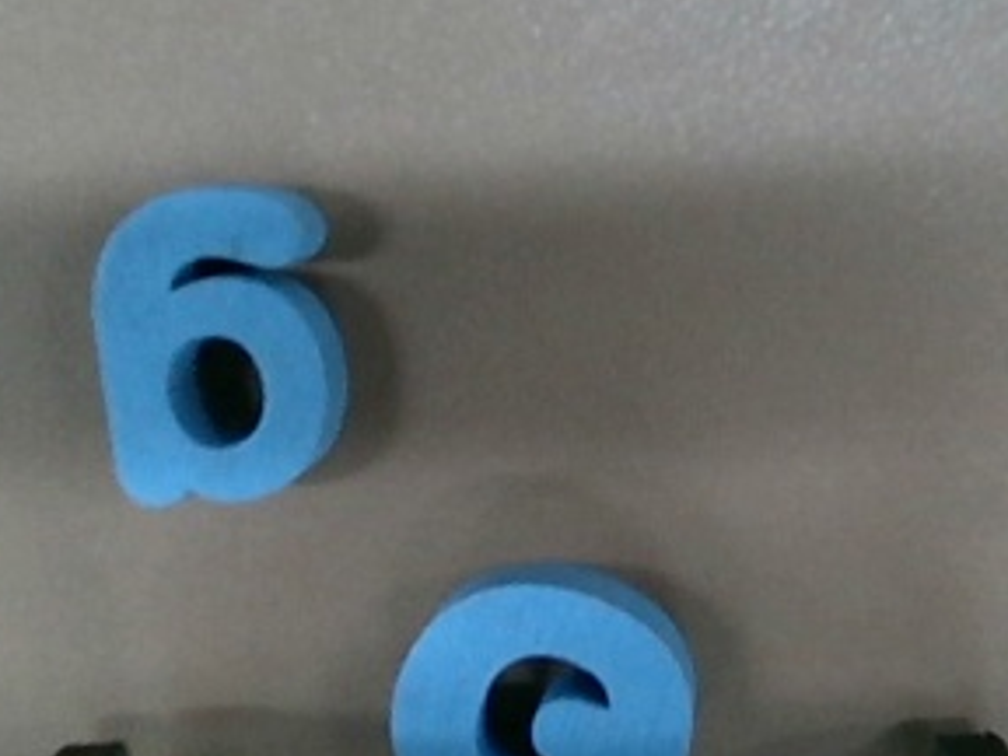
[request] Please work out how wide the blue letter at [218, 351] is. Tell me briefly.
[reply] Approximately 2.4 cm.
[request] From the camera, how far is the blue letter at [218, 351]? Tell me briefly.
[reply] Around 14.4 cm.
